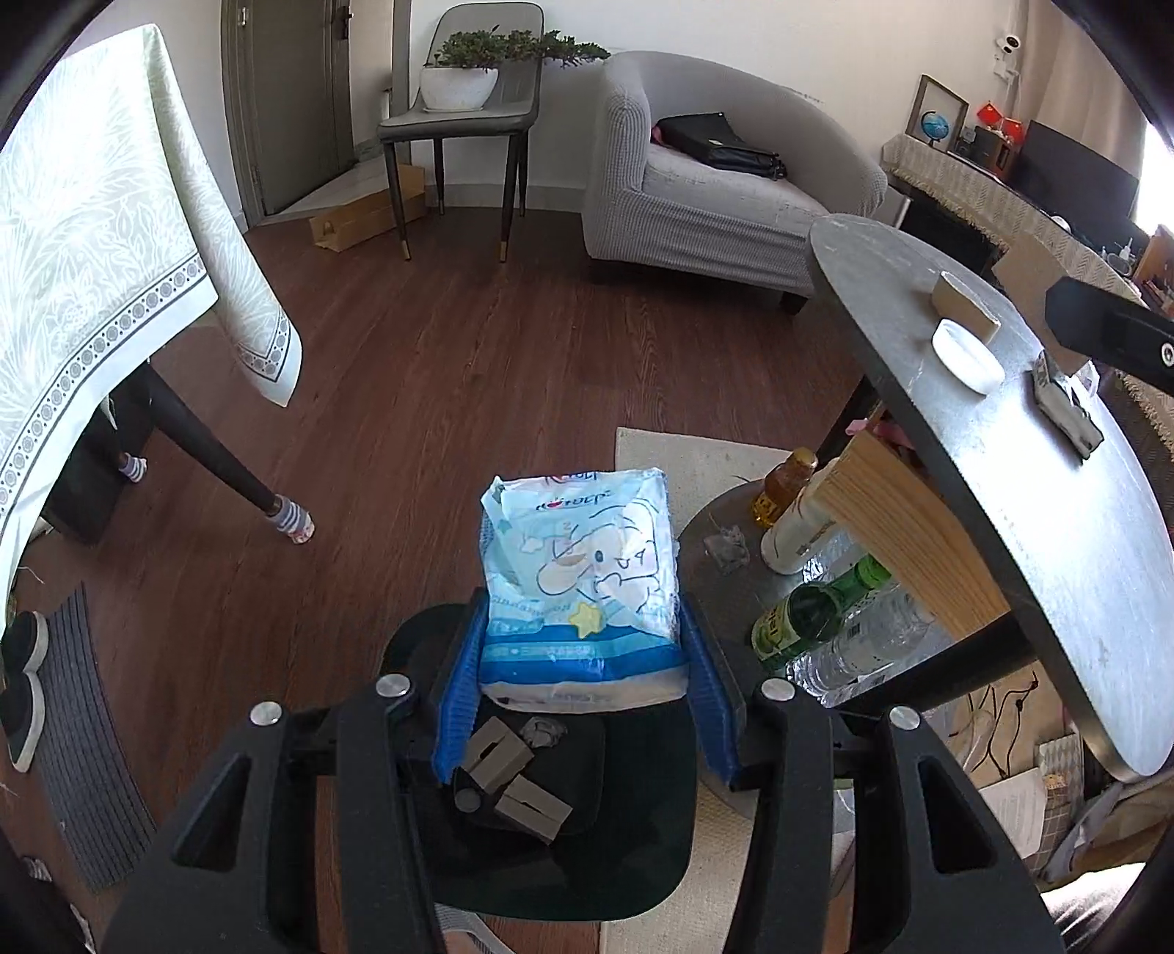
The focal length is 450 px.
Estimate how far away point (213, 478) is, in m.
0.65
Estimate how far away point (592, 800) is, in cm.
44.6
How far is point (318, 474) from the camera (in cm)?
68.8
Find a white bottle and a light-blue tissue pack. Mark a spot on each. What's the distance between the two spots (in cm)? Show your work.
White bottle: at (800, 534), depth ≈ 45.2 cm
Light-blue tissue pack: at (577, 555), depth ≈ 11.4 cm
Difference across the image ≈ 24.3 cm
Depth difference = 45.2 − 11.4 = 33.8 cm
Total distance = √(difference across the image² + depth difference²) = √(24.3² + 33.8²) = 41.6 cm
